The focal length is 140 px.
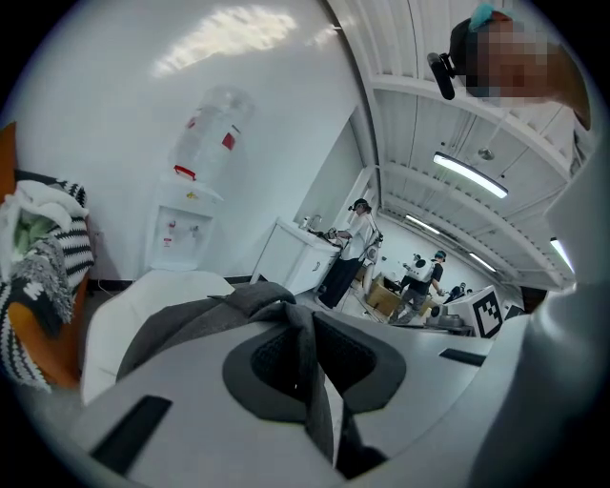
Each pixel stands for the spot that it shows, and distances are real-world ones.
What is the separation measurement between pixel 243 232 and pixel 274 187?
0.470m

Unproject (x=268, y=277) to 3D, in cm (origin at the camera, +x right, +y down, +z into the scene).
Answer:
(-38.2, 35.7, 141.8)

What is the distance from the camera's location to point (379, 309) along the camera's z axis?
2585 millimetres

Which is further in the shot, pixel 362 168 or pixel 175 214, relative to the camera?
pixel 362 168

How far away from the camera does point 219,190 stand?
83.6 cm

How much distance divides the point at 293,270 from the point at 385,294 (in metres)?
2.294

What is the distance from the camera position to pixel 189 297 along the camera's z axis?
48.2cm

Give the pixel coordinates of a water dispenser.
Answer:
(186, 224)

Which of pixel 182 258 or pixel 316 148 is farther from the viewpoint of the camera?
pixel 316 148

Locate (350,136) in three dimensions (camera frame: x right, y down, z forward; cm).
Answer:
(67.8, -162.5, 186.0)

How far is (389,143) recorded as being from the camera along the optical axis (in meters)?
2.116

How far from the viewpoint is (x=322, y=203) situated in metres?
2.172

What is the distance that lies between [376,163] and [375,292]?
8.957 ft

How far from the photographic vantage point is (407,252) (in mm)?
4007

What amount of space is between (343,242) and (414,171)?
2.300m

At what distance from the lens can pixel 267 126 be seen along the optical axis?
2.724ft

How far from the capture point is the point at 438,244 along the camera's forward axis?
11.738 ft

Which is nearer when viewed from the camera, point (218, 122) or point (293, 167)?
point (218, 122)
